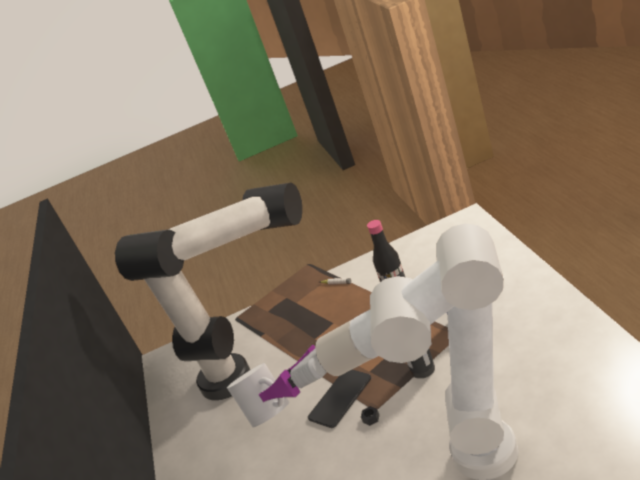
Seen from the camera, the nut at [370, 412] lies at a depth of one hundred forty-four centimetres.
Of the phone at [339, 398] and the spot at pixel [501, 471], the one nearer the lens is the spot at pixel [501, 471].
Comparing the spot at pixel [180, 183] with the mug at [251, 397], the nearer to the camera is the mug at [251, 397].
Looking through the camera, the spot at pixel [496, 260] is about one hundred three centimetres away.
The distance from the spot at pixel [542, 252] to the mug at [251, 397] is two hundred twenty-two centimetres.
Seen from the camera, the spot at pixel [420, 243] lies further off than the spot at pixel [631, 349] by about fifty-two centimetres.
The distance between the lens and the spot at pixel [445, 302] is one hundred five centimetres.
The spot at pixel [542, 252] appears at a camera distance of three hundred fourteen centimetres.
